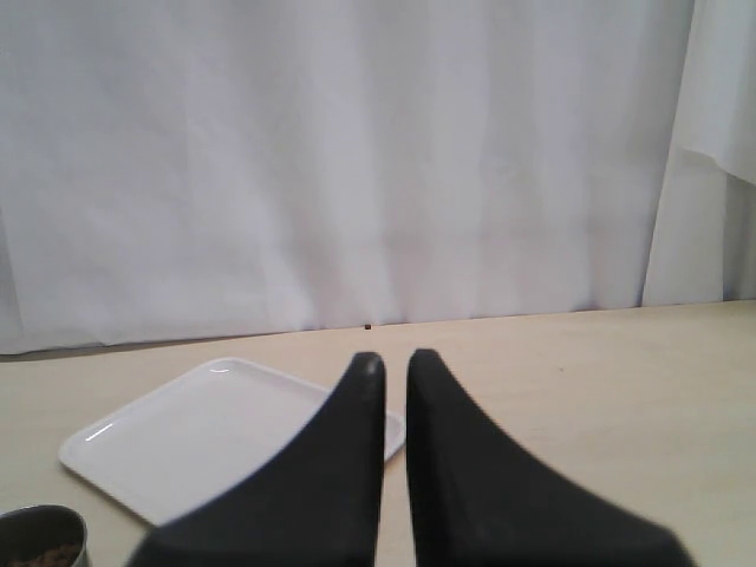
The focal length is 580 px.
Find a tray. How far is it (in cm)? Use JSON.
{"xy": [202, 431], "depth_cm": 51.5}
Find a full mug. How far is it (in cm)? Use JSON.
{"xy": [41, 542], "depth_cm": 35.6}
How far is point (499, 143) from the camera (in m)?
0.64
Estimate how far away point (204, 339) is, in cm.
68.9
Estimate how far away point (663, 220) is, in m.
0.69
